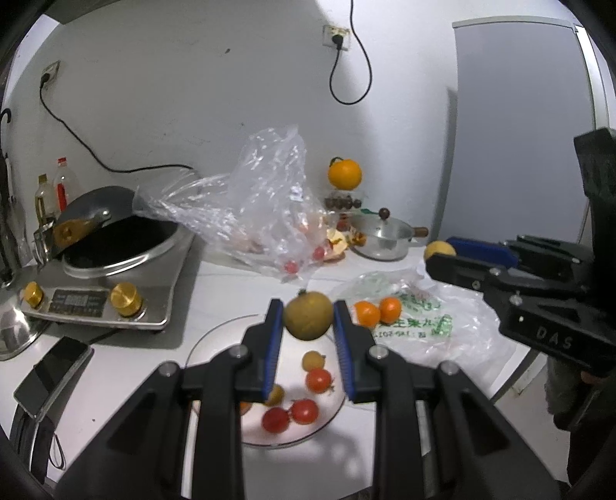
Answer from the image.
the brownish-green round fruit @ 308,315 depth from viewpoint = 10.4 cm.
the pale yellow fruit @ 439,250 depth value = 14.0 cm.
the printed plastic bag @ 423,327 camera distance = 32.3 cm.
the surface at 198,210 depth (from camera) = 43.5 cm.
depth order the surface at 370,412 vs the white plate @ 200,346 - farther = The white plate @ 200,346.
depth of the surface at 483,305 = 33.3 cm.
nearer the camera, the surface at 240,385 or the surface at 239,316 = The surface at 240,385.
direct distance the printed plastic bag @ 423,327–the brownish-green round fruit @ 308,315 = 30.0 cm.
